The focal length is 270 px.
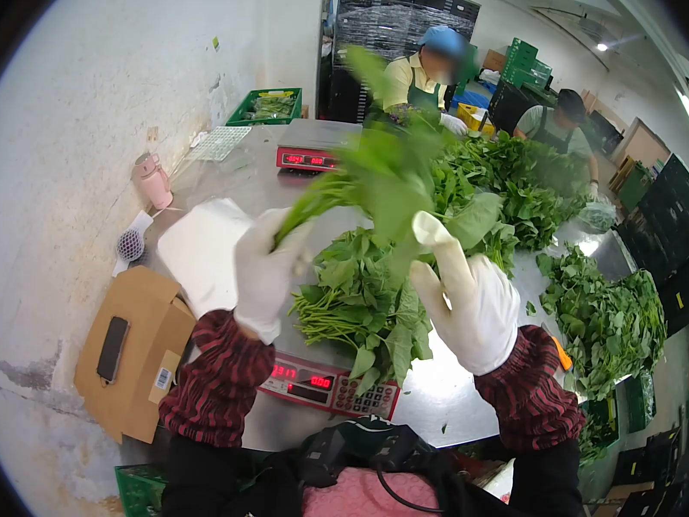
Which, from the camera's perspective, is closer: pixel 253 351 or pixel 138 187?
pixel 253 351

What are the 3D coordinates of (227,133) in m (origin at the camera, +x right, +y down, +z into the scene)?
(-0.589, -0.630, 1.128)

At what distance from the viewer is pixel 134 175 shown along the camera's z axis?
0.694m

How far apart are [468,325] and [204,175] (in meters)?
1.099

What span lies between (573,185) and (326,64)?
2.962m

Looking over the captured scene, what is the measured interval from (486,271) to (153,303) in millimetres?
672

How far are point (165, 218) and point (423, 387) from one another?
104.0cm

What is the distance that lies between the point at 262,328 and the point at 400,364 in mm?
257

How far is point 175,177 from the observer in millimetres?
942

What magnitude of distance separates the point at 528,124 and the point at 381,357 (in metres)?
1.734

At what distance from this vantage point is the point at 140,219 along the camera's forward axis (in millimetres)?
683

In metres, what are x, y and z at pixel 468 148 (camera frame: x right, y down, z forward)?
(0.613, -0.560, 1.138)

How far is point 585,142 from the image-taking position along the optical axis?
1079 mm

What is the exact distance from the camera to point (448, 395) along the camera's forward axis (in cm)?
55.1

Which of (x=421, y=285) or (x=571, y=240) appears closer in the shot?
(x=421, y=285)

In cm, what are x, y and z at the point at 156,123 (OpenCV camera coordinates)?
(-76.6, -55.5, 76.5)

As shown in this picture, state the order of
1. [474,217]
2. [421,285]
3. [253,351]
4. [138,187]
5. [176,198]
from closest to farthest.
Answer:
1. [421,285]
2. [253,351]
3. [474,217]
4. [138,187]
5. [176,198]

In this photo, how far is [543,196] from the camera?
786 mm

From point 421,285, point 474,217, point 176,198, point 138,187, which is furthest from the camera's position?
point 176,198

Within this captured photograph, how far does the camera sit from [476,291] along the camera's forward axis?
16.2cm

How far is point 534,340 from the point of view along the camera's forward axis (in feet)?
0.705

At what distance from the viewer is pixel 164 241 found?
2.257 ft
